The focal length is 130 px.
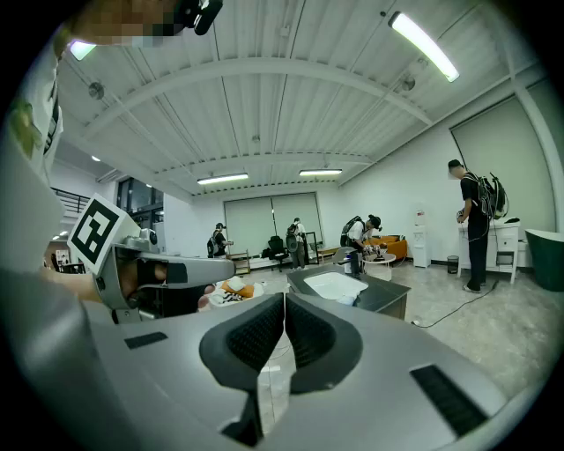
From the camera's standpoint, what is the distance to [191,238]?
420.5 centimetres

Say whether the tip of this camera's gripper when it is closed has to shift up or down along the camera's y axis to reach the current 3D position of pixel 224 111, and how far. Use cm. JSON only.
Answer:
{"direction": "up", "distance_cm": 178.2}

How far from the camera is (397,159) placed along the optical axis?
2554mm

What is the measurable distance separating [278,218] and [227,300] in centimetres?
356.8

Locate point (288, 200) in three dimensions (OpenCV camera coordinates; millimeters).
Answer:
(143, -1081, 5061)

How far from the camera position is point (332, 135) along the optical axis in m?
2.38

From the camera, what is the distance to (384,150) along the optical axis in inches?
108.24

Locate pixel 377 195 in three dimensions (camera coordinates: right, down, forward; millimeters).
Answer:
(2778, -973, 3465)

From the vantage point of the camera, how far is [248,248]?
4744 millimetres

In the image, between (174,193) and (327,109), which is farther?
(174,193)

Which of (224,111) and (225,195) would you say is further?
(225,195)

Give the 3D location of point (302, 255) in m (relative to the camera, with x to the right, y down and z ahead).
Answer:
(0.511, 0.792, 3.752)

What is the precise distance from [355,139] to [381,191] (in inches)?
67.26

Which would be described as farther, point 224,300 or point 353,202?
point 353,202

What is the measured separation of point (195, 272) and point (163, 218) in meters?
6.12

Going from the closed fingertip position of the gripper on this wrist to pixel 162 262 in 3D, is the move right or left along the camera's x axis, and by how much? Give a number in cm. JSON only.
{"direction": "left", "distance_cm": 9.8}

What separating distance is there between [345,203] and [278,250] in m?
3.30

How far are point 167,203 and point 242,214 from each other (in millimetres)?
3043

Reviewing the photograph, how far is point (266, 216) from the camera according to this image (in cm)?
491.4

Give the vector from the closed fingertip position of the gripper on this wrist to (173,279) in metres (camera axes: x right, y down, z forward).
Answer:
(-0.088, -0.009, -0.017)

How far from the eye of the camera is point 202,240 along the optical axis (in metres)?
4.28

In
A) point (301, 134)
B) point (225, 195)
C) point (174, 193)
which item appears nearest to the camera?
point (301, 134)

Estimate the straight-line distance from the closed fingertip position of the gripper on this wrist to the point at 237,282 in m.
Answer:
2.31

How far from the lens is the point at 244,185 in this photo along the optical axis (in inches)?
178.56

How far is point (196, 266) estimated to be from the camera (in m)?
0.10

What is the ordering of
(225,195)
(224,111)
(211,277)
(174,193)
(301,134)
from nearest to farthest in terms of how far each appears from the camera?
(211,277) < (224,111) < (301,134) < (174,193) < (225,195)

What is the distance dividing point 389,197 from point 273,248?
398.1 cm
